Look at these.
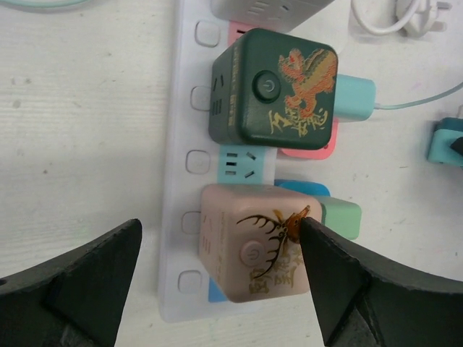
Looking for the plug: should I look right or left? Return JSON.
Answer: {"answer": "right"}
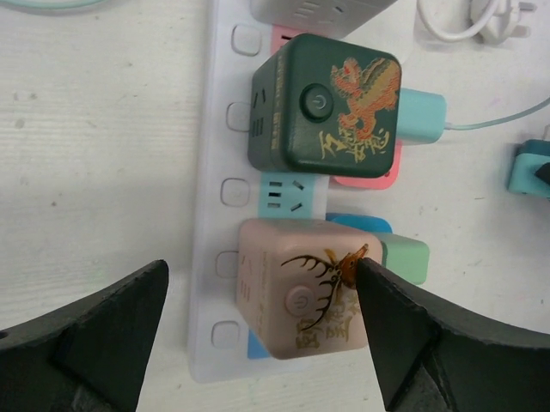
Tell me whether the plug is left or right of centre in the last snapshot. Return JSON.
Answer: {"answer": "right"}
